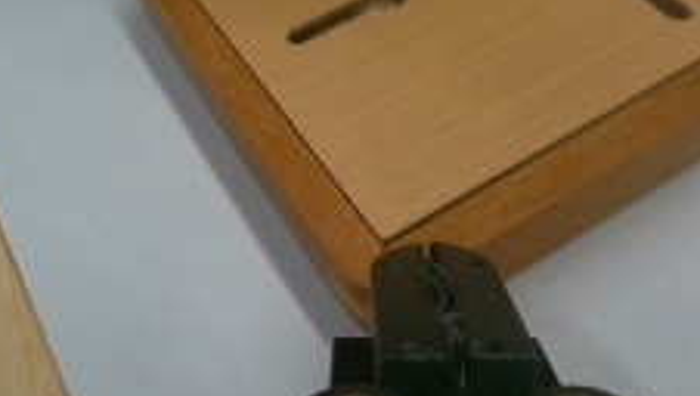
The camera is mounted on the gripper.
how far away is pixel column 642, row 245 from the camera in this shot 13.2 centimeters
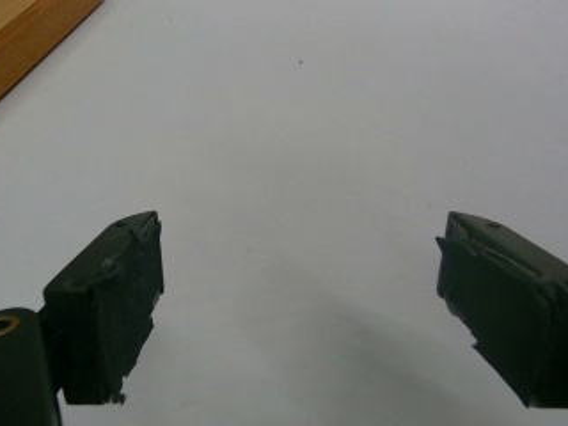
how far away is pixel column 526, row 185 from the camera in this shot 16.4 centimeters
